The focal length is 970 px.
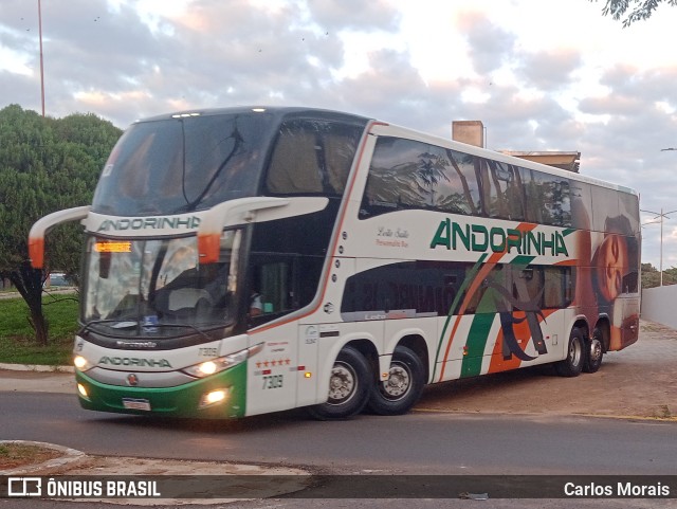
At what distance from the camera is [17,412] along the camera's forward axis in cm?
1426

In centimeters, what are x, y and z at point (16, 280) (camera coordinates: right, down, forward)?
(-838, 69, 2511)

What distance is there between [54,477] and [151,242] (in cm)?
372

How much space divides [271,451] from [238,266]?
2.27 meters

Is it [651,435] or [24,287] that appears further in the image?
[24,287]

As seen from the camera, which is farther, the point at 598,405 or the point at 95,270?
the point at 598,405

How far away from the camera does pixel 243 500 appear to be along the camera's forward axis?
7.91 metres

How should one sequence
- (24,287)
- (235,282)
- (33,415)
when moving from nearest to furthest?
(235,282), (33,415), (24,287)

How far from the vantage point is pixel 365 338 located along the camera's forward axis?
1328cm

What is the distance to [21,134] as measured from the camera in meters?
24.6

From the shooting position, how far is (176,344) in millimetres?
11281

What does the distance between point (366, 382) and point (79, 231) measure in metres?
13.0

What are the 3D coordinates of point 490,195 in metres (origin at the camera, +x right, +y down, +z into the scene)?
(2.58, -1.01, 16.42)

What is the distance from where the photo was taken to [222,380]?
36.8 feet

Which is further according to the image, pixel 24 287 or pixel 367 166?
pixel 24 287

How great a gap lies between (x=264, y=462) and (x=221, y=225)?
8.74ft

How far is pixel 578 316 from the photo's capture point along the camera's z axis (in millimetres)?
19672

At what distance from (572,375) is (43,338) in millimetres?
14526

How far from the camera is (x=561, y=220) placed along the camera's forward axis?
746 inches

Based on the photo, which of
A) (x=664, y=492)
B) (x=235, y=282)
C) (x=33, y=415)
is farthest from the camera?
(x=33, y=415)

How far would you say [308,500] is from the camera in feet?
26.0

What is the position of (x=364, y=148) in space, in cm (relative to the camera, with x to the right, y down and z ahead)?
(36, -147, 1338)

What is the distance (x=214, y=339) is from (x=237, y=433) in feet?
4.39
